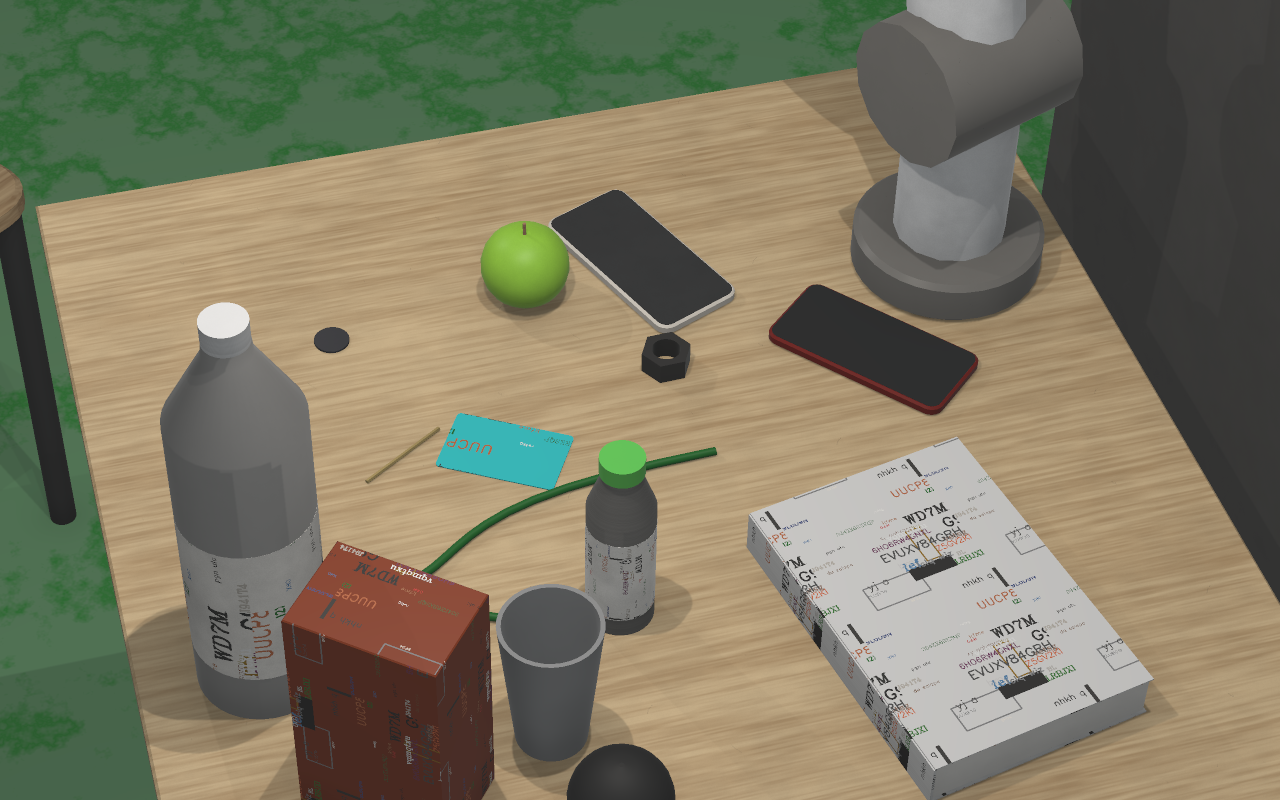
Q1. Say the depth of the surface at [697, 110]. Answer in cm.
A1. 225 cm

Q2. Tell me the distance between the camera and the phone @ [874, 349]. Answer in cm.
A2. 205 cm

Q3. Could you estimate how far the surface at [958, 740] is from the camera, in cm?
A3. 176 cm

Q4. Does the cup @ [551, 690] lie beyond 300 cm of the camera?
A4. no

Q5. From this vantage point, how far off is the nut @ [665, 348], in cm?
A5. 205 cm

